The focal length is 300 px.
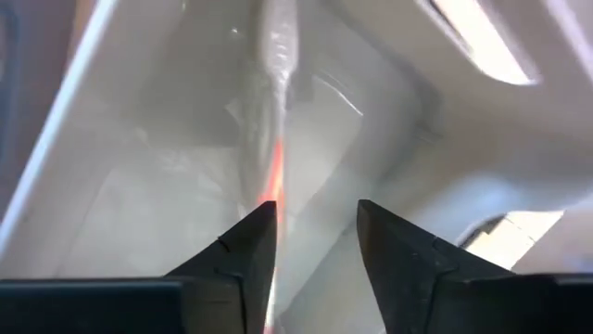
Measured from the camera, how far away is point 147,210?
139 millimetres

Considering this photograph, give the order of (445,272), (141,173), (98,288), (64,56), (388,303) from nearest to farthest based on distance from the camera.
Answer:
(98,288)
(445,272)
(388,303)
(64,56)
(141,173)

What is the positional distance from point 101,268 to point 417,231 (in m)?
0.143

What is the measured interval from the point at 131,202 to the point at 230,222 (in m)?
0.046

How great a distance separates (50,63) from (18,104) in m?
0.018

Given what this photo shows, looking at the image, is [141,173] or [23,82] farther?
[141,173]

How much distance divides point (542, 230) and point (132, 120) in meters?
0.314

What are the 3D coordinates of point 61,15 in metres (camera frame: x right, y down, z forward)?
(-0.076, -0.048, 0.098)

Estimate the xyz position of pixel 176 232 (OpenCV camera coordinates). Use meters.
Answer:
(-0.057, 0.033, 0.146)

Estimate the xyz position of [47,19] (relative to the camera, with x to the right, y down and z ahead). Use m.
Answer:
(-0.079, -0.046, 0.095)

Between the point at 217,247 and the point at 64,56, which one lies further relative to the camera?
the point at 64,56

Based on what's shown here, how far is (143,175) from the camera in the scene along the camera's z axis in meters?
0.134

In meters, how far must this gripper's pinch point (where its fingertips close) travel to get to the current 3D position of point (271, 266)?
0.029

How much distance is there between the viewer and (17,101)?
103 mm

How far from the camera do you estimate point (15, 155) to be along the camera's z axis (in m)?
0.111

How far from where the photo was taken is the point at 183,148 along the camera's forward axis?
13.5 cm

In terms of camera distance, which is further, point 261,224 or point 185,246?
point 185,246

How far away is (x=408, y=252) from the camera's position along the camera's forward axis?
0.071 meters

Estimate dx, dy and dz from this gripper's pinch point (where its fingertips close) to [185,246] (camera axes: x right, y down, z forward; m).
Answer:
(-0.065, 0.022, 0.040)

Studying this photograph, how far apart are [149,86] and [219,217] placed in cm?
6.8

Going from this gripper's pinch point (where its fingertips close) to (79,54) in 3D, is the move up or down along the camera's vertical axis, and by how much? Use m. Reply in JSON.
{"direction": "up", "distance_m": 0.057}

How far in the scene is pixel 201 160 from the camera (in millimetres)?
139

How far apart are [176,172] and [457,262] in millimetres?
117

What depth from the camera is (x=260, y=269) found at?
0.074 metres

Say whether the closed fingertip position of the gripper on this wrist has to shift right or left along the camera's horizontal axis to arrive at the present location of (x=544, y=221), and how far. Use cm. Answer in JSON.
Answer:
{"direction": "right", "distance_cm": 19.5}

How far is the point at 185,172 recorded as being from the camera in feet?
0.455

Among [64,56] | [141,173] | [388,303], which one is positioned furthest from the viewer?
[141,173]
